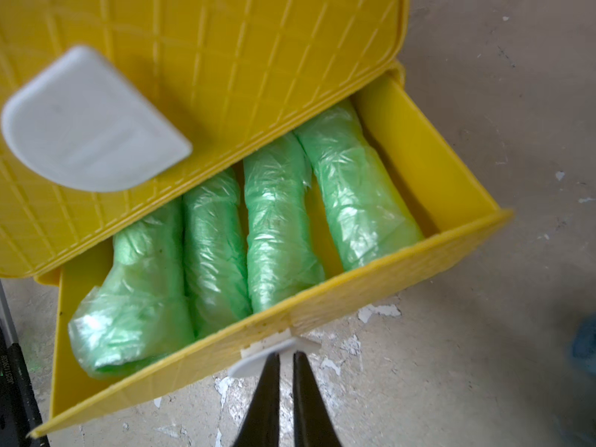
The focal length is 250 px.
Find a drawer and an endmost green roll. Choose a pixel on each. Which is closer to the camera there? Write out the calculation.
Drawer: pixel (459, 232), depth ≈ 7.4 cm
Endmost green roll: pixel (374, 228), depth ≈ 11.0 cm
Depths: 7.4 < 11.0
Closer to the camera: drawer
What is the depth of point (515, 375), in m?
0.162
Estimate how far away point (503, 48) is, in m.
0.238
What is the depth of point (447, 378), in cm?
17.3
